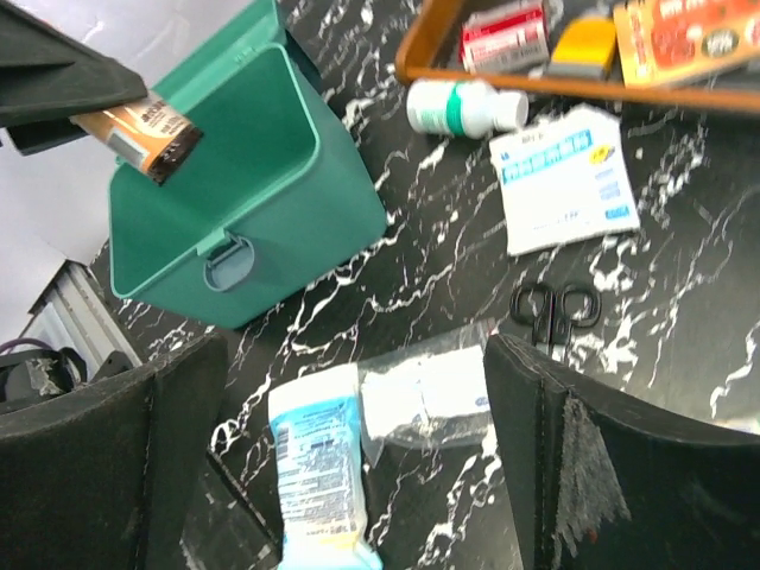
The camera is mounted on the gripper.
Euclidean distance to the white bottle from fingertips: 0.303 meters
